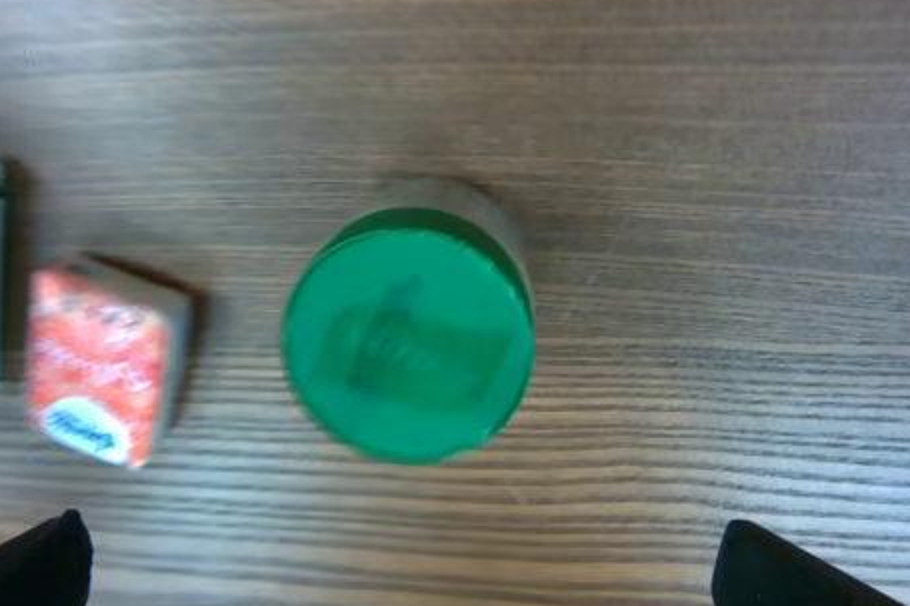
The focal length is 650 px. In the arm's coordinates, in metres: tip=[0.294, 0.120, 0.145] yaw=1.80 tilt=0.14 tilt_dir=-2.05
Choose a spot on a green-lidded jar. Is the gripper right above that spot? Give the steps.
Green-lidded jar: pixel (411, 325)
Where the gripper would land: (435, 355)
Offset right in the picture ≈ -0.006 m
Offset up in the picture ≈ 0.008 m
Picture right, in the arm's axes = (cos(yaw), sin(yaw)) = (cos(1.80), sin(1.80)) = (-0.227, 0.974)
Picture up, in the arm's axes = (-sin(yaw), cos(yaw)) = (-0.974, -0.227)
Move = offset right * picture right + offset up * picture up = -0.006 * (-0.227, 0.974) + 0.008 * (-0.974, -0.227) = (-0.006, -0.008) m
Target = tip + move = (0.294, 0.120) + (-0.006, -0.008) = (0.288, 0.112) m
Length of the move = sqrt((-0.006)^2 + (-0.008)^2) = 0.010 m
Lined up (within 0.02 m)? 0.010 < 0.02, so yes
